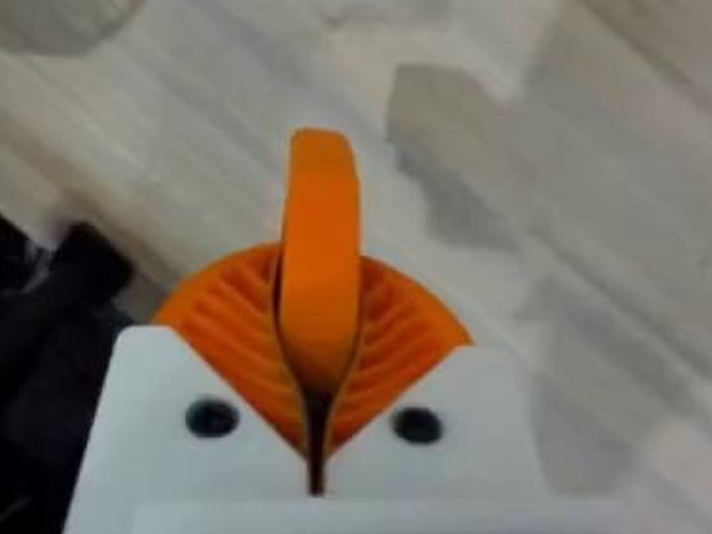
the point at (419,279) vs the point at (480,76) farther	The point at (419,279).
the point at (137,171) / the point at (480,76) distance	19 centimetres.
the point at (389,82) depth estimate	33 centimetres.
